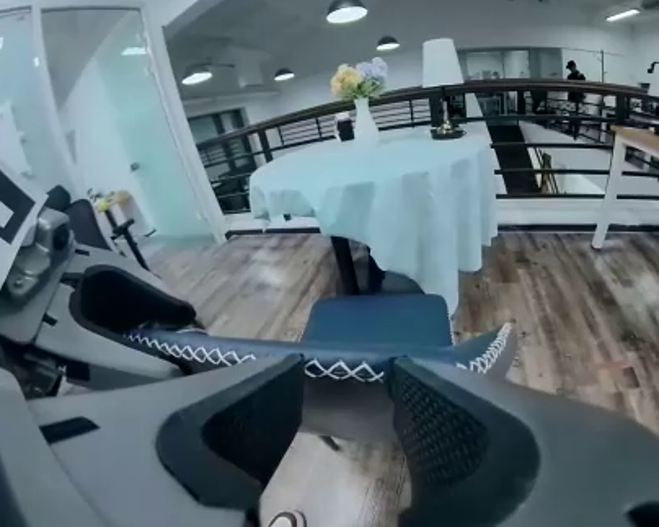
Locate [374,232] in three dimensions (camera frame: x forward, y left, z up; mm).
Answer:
(653, -121, 83)

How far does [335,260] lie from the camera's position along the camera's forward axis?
1.683 meters

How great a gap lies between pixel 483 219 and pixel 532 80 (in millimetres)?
1178

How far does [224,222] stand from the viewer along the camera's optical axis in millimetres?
2419

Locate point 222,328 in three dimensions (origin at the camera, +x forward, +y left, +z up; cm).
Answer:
(140.5, 63.0, -39.1)

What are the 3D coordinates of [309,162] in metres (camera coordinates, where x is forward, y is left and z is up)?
(0.913, 0.084, 0.394)

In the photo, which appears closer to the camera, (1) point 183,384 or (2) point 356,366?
(1) point 183,384

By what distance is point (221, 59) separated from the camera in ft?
11.983

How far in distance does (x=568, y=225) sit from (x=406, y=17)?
540.3cm

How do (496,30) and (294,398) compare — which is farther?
(496,30)

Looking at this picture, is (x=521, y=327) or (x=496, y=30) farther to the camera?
(x=496, y=30)

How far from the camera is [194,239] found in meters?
2.521

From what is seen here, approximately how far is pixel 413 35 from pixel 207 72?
4308 millimetres

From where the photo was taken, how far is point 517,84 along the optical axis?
3.214 feet

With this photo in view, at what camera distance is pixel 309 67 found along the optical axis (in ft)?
15.623

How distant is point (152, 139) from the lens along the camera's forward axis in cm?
189.3

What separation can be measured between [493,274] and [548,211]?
2.667 feet

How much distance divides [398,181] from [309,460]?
91.8 cm

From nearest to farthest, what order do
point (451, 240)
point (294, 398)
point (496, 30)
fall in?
point (294, 398) → point (451, 240) → point (496, 30)

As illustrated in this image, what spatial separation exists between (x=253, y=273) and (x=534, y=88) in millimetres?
2257

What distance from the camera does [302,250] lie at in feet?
6.208

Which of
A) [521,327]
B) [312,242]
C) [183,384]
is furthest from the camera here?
[312,242]

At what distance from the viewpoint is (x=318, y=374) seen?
11.7 cm
